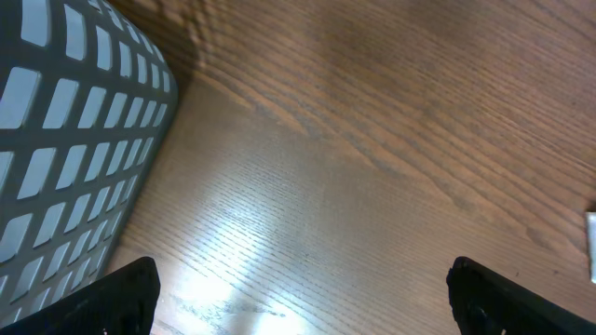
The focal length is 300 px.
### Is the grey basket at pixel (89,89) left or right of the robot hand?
Left

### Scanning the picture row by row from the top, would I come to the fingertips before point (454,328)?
Yes

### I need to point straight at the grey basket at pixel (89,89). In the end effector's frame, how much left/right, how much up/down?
10.7cm to the left, then 4.1cm up

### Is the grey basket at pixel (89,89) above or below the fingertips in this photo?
Above

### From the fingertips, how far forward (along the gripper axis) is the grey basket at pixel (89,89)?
8.4cm

